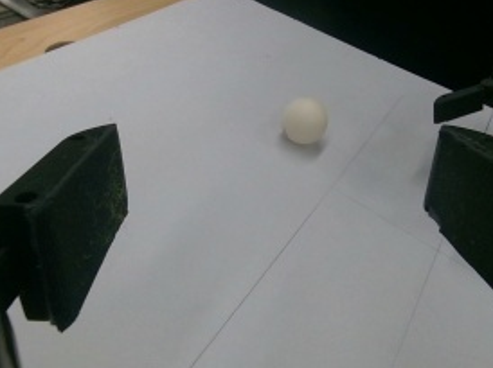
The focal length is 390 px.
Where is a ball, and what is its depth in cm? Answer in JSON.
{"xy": [303, 122], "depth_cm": 32.1}
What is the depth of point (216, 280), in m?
0.24
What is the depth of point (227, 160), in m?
0.32
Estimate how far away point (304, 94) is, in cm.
41.0
